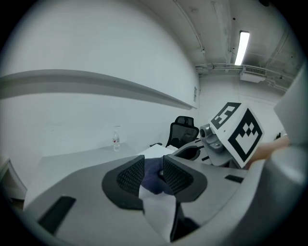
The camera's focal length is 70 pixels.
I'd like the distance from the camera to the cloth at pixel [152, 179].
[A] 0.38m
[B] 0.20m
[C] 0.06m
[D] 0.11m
[D] 0.11m
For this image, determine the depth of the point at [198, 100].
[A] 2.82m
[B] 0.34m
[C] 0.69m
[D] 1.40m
[A] 2.82m
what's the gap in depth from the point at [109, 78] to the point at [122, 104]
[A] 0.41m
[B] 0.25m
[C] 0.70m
[B] 0.25m
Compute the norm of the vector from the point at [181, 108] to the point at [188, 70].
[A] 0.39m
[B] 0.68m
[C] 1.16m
[C] 1.16m
